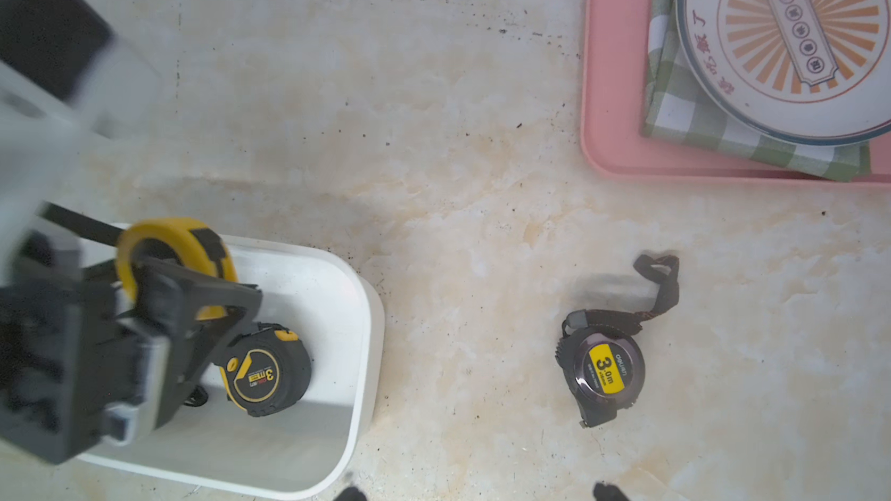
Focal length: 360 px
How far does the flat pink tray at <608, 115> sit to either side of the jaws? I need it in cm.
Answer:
10.1 right
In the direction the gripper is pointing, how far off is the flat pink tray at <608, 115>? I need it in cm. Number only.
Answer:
26.4
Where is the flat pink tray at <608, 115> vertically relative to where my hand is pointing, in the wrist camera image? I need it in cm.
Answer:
7.5 up
